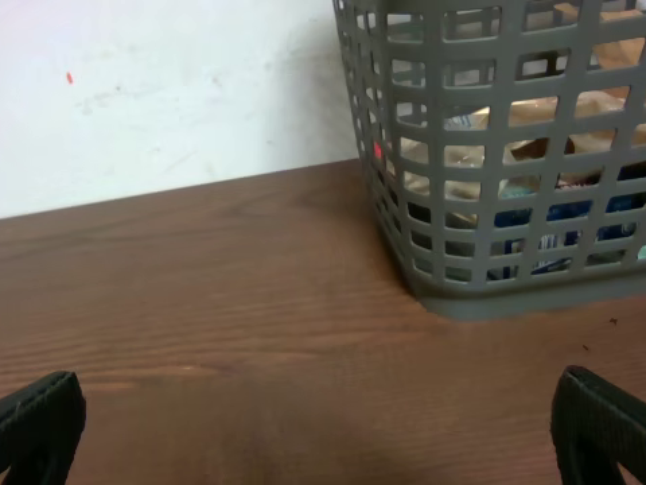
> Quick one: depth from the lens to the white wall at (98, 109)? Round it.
Looks like 21 inches.
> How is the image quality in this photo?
The photo is fairly evenly lit but a little soft, with limited fine detail.
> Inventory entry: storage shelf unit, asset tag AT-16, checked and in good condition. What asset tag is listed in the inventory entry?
AT-16
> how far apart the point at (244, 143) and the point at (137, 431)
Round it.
The distance is about 16 inches.
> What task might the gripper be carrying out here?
Possibly moving items to or from a basket
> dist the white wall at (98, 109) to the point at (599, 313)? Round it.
Close to 23 inches.
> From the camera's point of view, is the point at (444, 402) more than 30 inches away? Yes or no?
No
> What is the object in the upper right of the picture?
It is a gray plastic basket with a grid of holes, holding assorted items.
